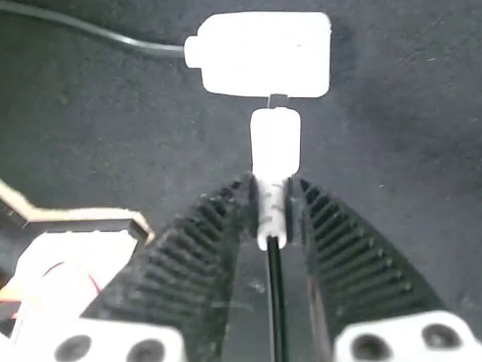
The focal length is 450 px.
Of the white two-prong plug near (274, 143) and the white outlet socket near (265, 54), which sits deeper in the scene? That would be the white outlet socket.
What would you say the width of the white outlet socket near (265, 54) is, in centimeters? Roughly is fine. My estimate is 3 cm.
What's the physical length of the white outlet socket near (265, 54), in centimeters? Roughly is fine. 6 cm, roughly.
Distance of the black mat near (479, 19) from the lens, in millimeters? Roughly 175 mm from the viewpoint.
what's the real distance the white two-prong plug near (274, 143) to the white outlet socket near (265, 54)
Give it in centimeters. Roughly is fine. The distance is about 5 cm.
